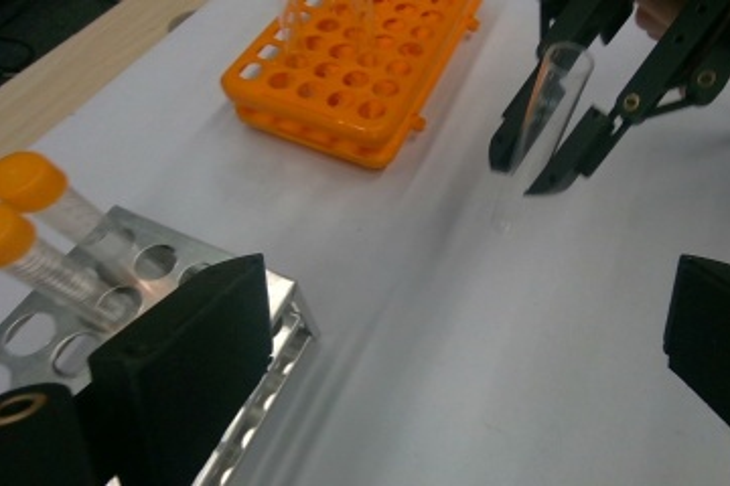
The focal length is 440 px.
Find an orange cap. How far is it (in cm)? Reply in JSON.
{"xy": [31, 181], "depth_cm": 15.4}
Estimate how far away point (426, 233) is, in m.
0.30
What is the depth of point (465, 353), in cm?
26.3
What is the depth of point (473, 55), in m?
0.39
